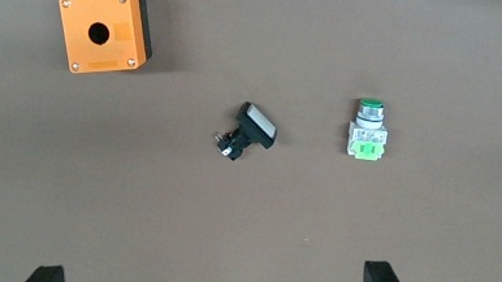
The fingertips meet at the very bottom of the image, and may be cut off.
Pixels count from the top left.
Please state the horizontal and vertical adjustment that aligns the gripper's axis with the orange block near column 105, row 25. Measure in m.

Approximately 0.135m to the left and 0.089m up.

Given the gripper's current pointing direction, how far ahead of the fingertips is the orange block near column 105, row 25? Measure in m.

0.353m along the approach axis.

